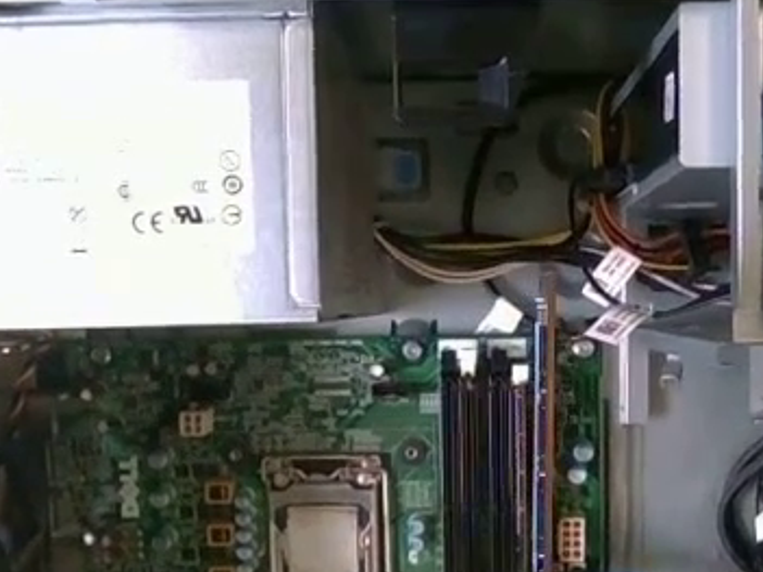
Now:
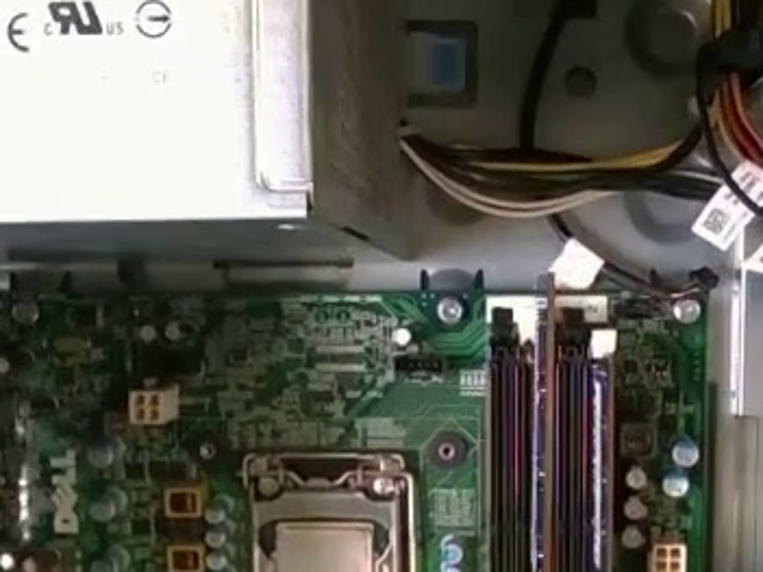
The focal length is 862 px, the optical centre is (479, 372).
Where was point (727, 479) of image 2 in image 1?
[619, 470]
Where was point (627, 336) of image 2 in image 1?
[541, 367]
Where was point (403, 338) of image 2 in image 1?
[378, 371]
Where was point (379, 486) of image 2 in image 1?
[362, 479]
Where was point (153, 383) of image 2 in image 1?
[195, 406]
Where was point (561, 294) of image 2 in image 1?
[493, 338]
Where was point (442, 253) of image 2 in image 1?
[406, 307]
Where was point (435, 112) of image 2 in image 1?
[399, 204]
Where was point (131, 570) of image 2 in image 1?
[179, 544]
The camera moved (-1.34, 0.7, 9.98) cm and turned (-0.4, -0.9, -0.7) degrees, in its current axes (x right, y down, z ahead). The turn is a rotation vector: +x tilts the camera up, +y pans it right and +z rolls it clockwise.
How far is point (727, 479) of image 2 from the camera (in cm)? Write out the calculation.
In image 1: (619, 470)
Lens distortion: small
Corrected for the turn = (619, 470) rotated by (0.4, 0.9, 0.7) degrees = (632, 466)
Disparity in x = 632 − 727 = -95 px
Pixels from centre = 632 − 479 = 153 px
Depth = (focal length × move right − pixels from centre × move ahead) ÷ disparity = (862 × (-1.34) − 153 × 9.98) ÷ (-95) = (-1155.08 − 1526.94) ÷ (-95) = -2682.02 ÷ (-95) = 28.2 cm
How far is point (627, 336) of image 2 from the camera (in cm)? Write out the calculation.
In image 1: (541, 367)
Lens distortion: small
Corrected for the turn = (541, 367) rotated by (0.4, 0.9, 0.7) degrees = (555, 362)
Disparity in x = 555 − 627 = -72 px
Pixels from centre = 555 − 479 = 76 px
Depth = (focal length × move right − pixels from centre × move ahead) ÷ disparity = (862 × (-1.34) − 76 × 9.98) ÷ (-72) = (-1155.08 − 758.48) ÷ (-72) = -1913.56 ÷ (-72) = 26.6 cm
